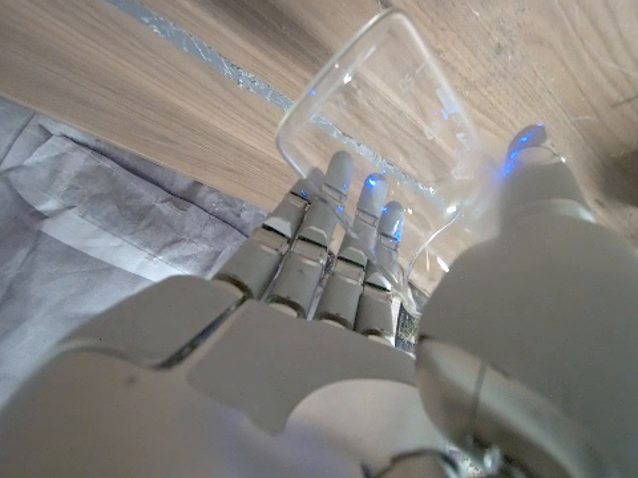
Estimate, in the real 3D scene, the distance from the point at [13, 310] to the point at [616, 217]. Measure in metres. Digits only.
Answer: 0.666
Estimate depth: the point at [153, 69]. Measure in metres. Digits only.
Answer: 0.275
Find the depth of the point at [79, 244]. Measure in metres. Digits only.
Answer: 0.392
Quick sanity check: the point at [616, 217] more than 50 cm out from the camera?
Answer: Nope
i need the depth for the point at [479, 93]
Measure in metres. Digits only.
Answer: 0.205
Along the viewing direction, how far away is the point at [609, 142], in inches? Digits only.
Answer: 8.3
